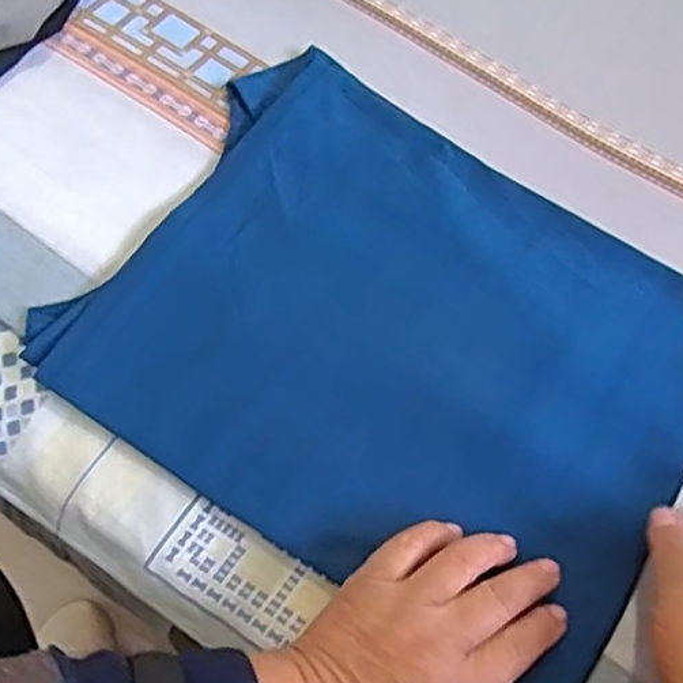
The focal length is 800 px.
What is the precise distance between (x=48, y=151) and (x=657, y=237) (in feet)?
1.264

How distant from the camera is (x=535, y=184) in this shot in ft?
1.705

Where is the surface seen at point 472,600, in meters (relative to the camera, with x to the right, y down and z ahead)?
(0.059, 0.117, 0.373)

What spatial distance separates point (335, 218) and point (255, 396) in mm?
118

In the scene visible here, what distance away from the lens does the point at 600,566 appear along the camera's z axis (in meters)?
0.413

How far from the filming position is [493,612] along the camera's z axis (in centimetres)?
37.4

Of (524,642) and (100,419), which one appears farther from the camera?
(100,419)

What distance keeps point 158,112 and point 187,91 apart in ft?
0.081

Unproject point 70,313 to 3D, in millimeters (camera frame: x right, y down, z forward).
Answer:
(-150, -16, 440)

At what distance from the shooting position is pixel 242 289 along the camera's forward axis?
46.0cm

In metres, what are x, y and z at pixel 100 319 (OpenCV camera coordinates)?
(-0.134, -0.013, 0.442)

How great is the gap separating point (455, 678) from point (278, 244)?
247 mm

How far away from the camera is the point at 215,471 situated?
43.8 centimetres

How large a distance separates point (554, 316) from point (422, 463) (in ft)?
0.382

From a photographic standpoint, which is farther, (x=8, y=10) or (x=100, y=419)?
(x=8, y=10)

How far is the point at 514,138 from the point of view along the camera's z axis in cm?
53.2

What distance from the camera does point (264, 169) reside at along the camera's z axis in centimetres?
48.2

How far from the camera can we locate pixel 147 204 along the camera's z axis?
18.56 inches

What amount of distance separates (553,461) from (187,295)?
219mm

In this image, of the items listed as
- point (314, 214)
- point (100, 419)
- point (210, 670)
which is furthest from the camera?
point (314, 214)

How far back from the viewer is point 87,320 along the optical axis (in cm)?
44.0

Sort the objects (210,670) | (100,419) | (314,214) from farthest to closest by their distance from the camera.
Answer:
(314,214) → (100,419) → (210,670)

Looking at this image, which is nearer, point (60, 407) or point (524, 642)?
point (524, 642)
